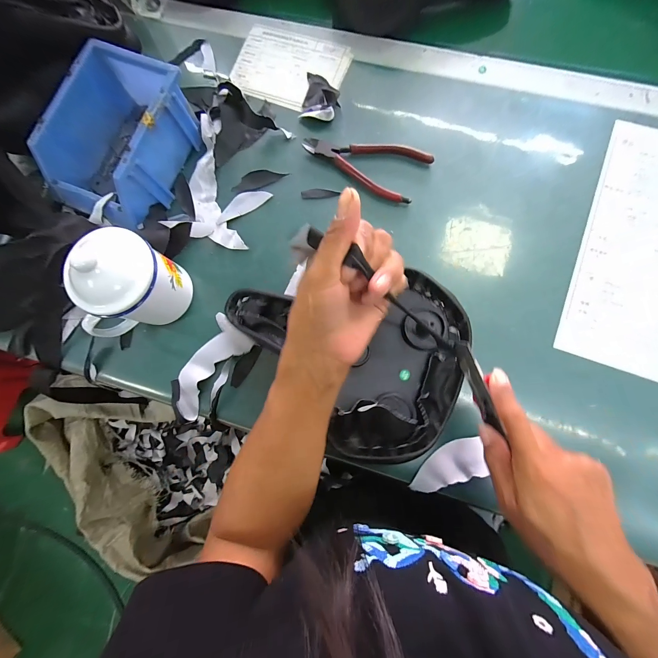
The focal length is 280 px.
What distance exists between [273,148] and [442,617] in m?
0.473

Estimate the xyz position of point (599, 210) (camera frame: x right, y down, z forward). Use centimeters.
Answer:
(32.0, -14.0, 33.6)

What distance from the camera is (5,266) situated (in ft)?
1.056

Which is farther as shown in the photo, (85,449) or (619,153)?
(85,449)

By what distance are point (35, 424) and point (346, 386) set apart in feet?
2.668

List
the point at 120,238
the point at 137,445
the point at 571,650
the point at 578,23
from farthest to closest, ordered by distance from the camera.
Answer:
the point at 137,445
the point at 578,23
the point at 120,238
the point at 571,650

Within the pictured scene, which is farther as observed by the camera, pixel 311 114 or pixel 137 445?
pixel 137 445

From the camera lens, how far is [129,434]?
2.389ft

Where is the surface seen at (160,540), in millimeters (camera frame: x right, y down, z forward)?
(-442, 553, 744)

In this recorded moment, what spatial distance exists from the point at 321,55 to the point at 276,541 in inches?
22.46

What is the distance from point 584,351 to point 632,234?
0.488 ft

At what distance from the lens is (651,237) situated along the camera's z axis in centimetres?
32.9

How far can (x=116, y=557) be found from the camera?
66.8 centimetres

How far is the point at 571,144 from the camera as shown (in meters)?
0.347

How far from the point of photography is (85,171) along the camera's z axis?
14.24 inches

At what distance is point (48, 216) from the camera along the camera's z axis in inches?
13.53

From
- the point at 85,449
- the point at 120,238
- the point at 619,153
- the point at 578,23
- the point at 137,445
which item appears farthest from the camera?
the point at 137,445

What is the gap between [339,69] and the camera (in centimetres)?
38.3

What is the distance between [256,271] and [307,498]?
0.250 m

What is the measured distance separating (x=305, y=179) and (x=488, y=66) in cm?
28.2

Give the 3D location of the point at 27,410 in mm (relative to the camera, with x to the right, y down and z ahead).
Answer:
(-687, 186, 647)

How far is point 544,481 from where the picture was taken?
19.4cm

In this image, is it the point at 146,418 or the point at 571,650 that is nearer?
the point at 571,650
